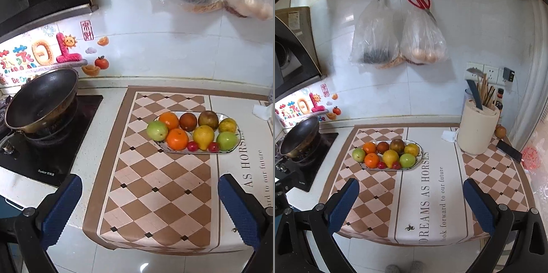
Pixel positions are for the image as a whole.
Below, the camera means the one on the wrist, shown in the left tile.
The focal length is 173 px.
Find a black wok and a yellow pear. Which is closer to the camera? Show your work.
Black wok: at (42, 103), depth ~ 58.2 cm
Yellow pear: at (203, 135), depth ~ 44.4 cm
Compare the depths: 44.4 < 58.2
Answer: yellow pear
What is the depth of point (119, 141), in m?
0.526
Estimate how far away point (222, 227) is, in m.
0.333
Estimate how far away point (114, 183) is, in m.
0.435
